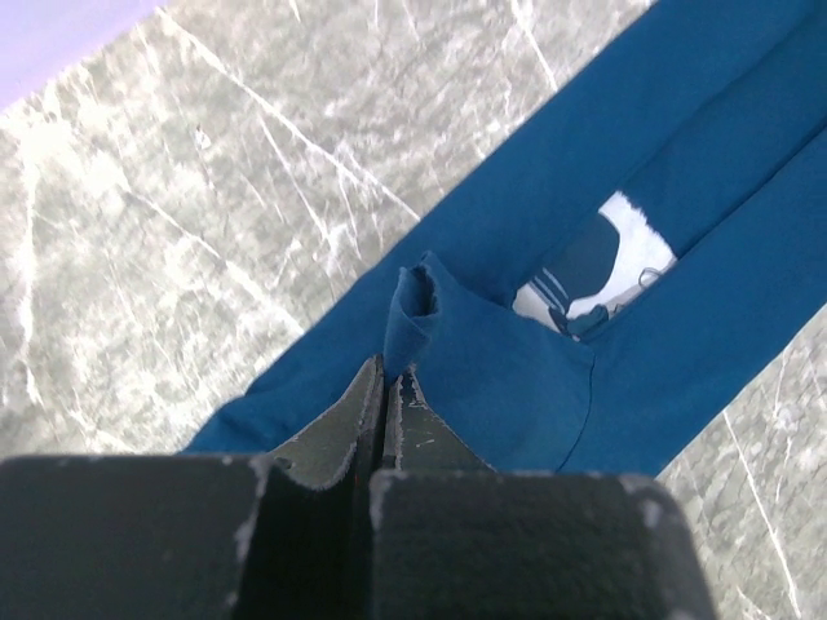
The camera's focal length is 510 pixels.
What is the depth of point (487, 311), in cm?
29.8
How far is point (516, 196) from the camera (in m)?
0.341
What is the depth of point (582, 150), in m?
0.350
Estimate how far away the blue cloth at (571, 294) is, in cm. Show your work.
Real size ≈ 23.3 cm
Edges: (464, 181), (698, 429)
Size in the image = sqrt((698 - 464)^2 + (429 - 181)^2) = 341 px
Distance = focal length * real size / size in the image = 510 * 23.3 / 341 = 34.8 cm
